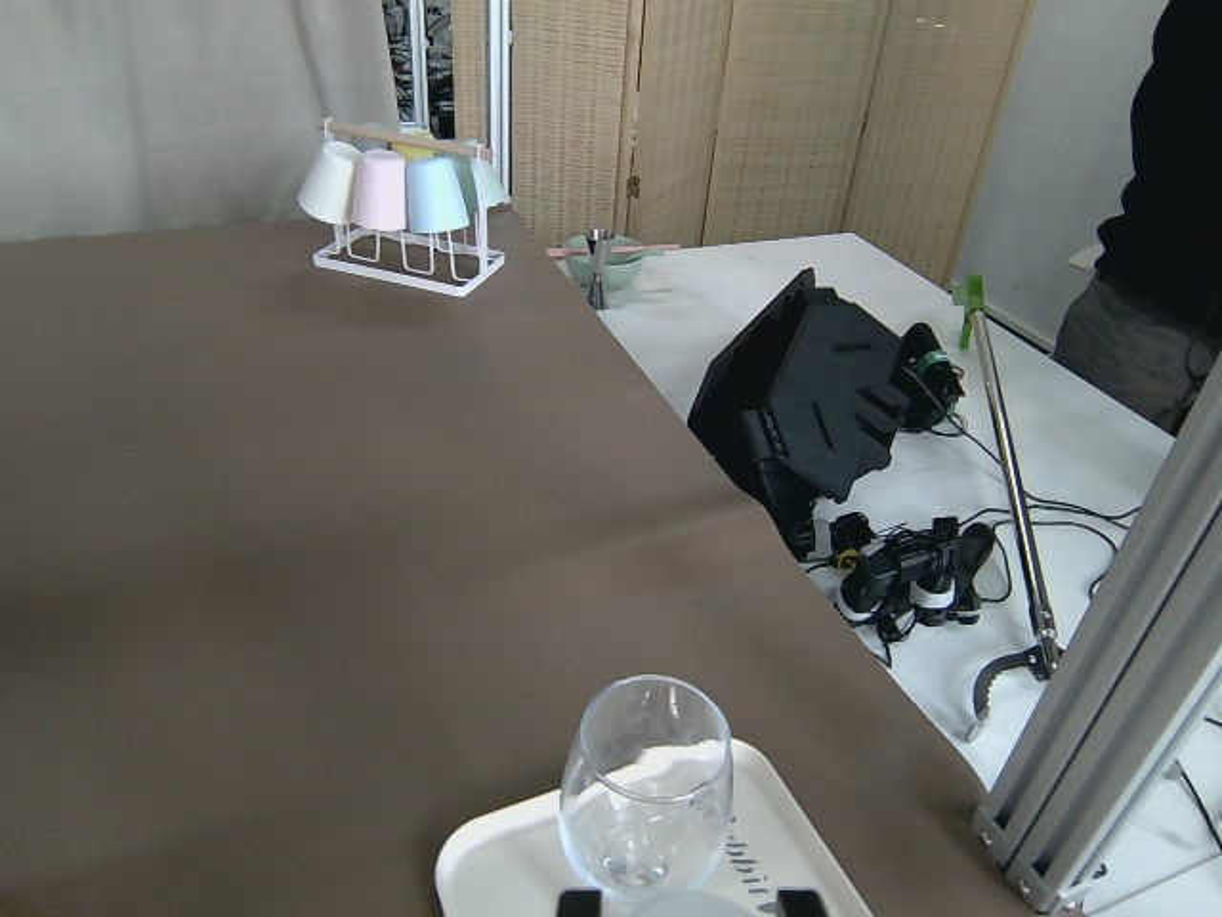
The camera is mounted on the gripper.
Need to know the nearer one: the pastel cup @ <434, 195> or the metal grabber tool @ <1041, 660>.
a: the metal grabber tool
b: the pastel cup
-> a
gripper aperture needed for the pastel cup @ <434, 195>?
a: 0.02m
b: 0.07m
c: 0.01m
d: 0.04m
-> b
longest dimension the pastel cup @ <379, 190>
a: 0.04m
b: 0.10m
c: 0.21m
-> b
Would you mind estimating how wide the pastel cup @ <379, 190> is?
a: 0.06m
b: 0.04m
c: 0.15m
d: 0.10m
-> a
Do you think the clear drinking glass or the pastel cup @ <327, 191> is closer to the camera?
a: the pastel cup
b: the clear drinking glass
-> b
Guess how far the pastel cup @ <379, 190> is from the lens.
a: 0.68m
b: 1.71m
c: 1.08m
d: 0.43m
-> c
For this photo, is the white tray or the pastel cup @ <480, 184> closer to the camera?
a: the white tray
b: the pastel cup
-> a
